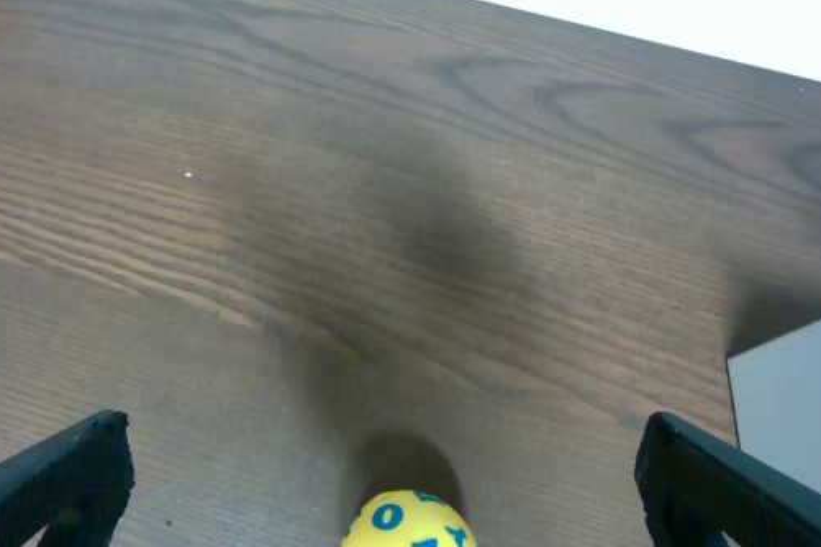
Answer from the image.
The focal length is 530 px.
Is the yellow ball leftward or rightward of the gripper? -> Right.
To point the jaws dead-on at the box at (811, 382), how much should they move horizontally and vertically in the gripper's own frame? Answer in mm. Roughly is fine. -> Right by 228 mm / down by 111 mm.
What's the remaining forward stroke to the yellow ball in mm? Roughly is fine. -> 89 mm.
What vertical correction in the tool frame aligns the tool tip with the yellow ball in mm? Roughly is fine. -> Down by 138 mm.
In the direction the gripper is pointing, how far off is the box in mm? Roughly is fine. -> 149 mm.
